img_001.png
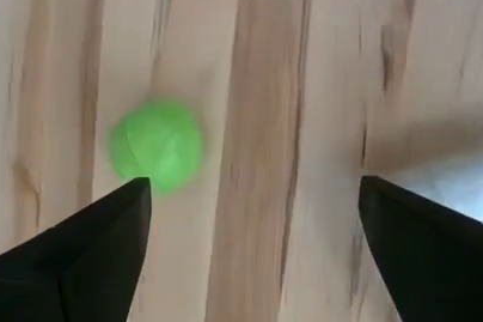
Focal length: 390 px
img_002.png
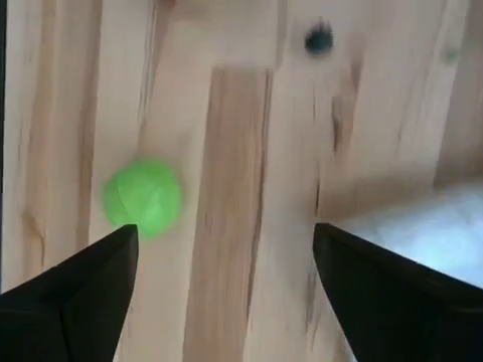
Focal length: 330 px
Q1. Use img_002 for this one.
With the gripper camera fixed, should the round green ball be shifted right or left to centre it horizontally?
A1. Right

